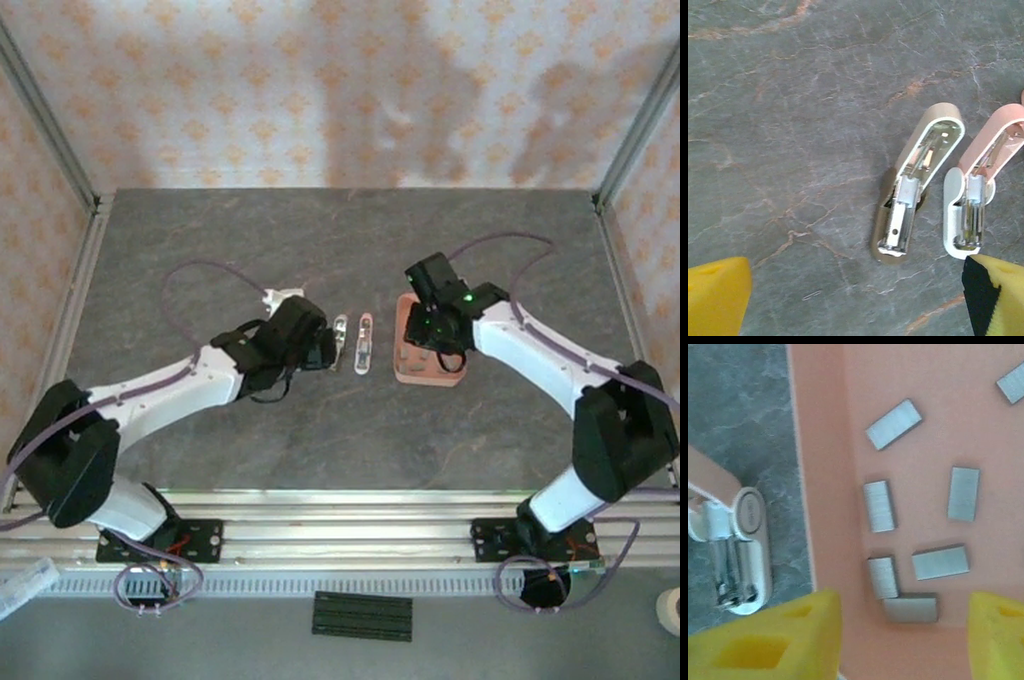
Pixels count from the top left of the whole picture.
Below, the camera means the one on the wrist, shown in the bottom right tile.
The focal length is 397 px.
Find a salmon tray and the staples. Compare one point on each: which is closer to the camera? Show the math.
Salmon tray: at (808, 425), depth ~ 15.8 cm
Staples: at (910, 608), depth ~ 18.6 cm
Comparison: 15.8 < 18.6
Closer to the camera: salmon tray
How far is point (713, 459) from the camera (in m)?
0.211
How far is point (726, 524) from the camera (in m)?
0.187
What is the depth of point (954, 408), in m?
0.182
